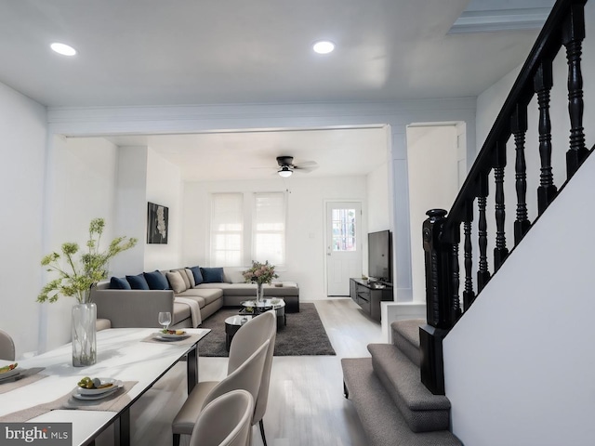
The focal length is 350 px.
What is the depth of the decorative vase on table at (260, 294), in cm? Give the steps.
Endpoints: (259, 283), (259, 302)
Real span ~ 30.0 cm
Apparent span = 302 - 283 = 19 px
Depth = focal length * real span / apparent span = 350 * 30.0 / 19 = 552.6 cm
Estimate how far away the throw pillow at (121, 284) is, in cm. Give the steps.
Endpoints: (109, 285), (130, 287)
Real span ~ 27.0 cm
Apparent span = sqrt((130 - 109)**2 + (287 - 285)**2) = 21 px
Depth = focal length * real span / apparent span = 350 * 27.0 / 21 = 450.0 cm
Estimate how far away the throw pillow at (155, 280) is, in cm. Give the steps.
Endpoints: (143, 273), (169, 288)
Real span ~ 44.2 cm
Apparent span = sqrt((169 - 143)**2 + (288 - 273)**2) = 30 px
Depth = focal length * real span / apparent span = 350 * 44.2 / 30 = 515.7 cm
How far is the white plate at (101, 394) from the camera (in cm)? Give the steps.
Endpoints: (72, 395), (123, 387)
Real span ~ 20.5 cm
Apparent span = sqrt((123 - 72)**2 + (395 - 387)**2) = 52 px
Depth = focal length * real span / apparent span = 350 * 20.5 / 52 = 138.0 cm
